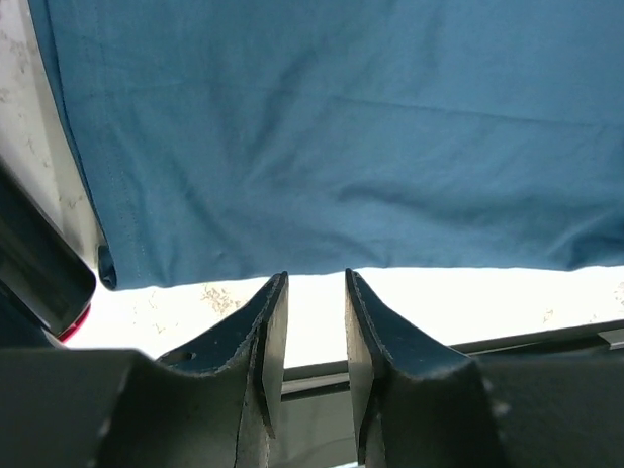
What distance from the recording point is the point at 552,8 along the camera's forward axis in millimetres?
238

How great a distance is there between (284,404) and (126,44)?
11.65 inches

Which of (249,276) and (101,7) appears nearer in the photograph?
(101,7)

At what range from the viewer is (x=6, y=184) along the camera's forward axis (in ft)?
0.564

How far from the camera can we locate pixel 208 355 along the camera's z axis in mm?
74

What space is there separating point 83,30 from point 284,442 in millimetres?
355

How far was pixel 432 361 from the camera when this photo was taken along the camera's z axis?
0.229 feet

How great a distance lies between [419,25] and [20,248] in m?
0.230

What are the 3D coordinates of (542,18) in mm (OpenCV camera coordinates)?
(143, -134, 240)

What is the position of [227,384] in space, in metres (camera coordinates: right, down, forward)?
(-0.011, 0.020, 0.054)

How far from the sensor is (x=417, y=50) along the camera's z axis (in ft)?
0.747

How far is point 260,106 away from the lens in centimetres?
21.9

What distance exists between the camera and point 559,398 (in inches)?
1.23

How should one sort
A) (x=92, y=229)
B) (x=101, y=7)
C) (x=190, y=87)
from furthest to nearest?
(x=92, y=229) → (x=190, y=87) → (x=101, y=7)

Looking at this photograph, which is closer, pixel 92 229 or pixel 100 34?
pixel 100 34

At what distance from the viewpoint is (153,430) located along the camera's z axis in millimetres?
39

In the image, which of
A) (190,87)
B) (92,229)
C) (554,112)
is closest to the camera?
(190,87)

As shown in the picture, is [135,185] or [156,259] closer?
[135,185]

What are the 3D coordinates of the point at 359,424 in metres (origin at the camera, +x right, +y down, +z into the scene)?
(0.012, 0.047, 0.097)

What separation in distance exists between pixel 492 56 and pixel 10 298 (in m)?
0.279

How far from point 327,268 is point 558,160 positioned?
0.646 feet

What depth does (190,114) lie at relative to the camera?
21.1 centimetres
